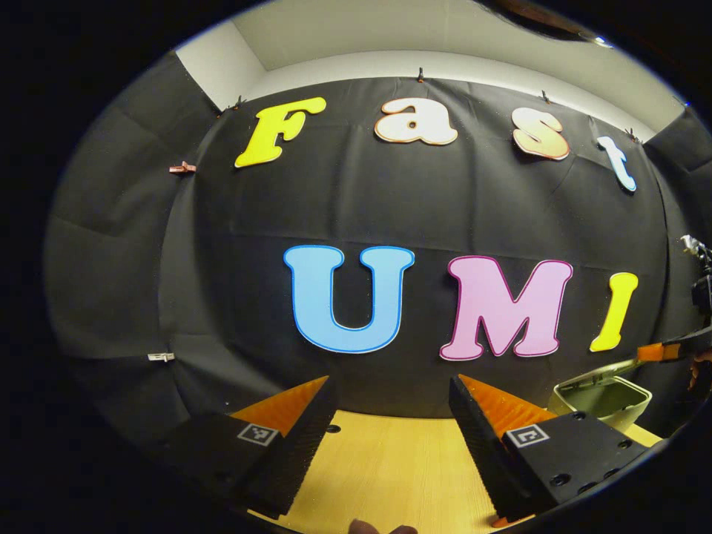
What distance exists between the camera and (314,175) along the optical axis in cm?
58.0

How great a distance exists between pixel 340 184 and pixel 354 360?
51.6 cm

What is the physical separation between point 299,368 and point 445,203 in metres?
0.647

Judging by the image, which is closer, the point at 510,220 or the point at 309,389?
the point at 309,389

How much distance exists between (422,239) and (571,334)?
20.62 inches

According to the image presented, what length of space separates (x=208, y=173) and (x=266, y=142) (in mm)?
253

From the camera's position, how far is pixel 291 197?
59.3 cm

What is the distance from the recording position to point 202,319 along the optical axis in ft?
2.169

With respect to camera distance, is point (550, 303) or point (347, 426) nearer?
point (550, 303)

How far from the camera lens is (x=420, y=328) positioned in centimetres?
54.3

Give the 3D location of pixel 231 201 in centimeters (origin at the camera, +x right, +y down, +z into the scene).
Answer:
(-38.4, -22.3, 63.0)

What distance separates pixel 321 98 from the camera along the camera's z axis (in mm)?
590

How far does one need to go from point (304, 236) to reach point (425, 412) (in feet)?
2.224

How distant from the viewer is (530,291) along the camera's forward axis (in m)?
0.475

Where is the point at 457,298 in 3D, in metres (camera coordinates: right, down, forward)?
(0.237, 0.085, 0.519)

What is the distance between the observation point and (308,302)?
0.582 meters

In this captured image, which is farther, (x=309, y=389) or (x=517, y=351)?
(x=517, y=351)

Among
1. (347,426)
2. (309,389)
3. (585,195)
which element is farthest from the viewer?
(347,426)

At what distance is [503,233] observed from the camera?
0.490 metres

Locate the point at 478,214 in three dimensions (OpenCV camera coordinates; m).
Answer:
(0.291, -0.147, 0.504)

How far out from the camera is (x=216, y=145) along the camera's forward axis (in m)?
0.676

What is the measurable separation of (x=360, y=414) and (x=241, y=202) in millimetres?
854

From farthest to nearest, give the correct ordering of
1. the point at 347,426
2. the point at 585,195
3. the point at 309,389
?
1. the point at 347,426
2. the point at 585,195
3. the point at 309,389
